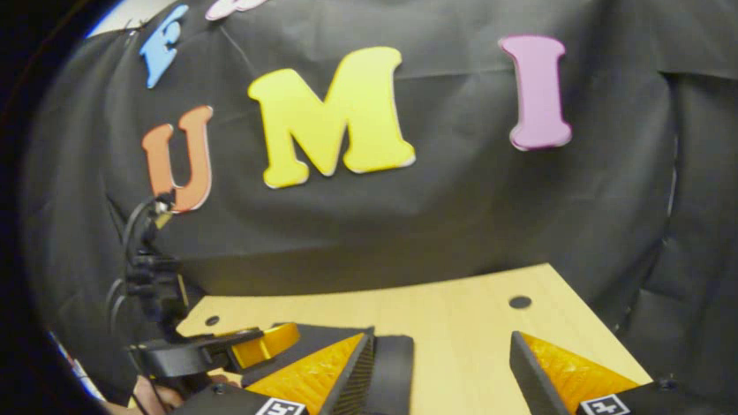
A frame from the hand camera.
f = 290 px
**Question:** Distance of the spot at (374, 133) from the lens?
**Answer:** Estimated at 56.9 centimetres.

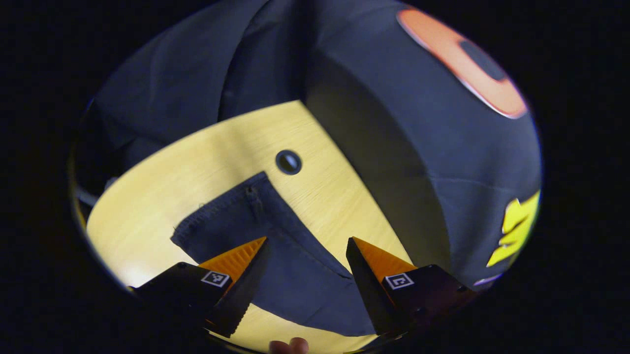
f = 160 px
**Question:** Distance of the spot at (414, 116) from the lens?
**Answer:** Estimated at 20.6 centimetres.

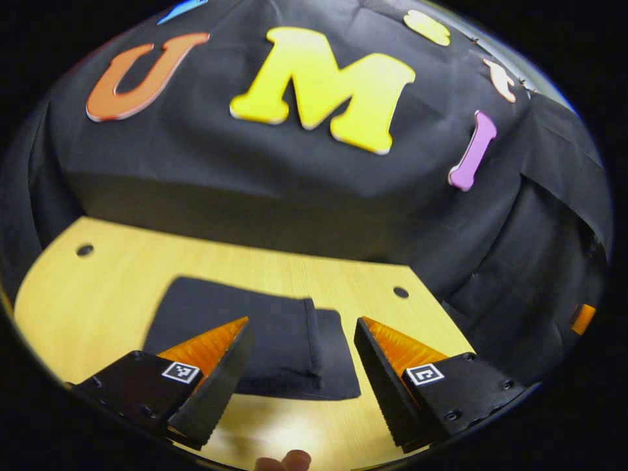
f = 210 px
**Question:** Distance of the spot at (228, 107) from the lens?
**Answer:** Estimated at 30.4 centimetres.

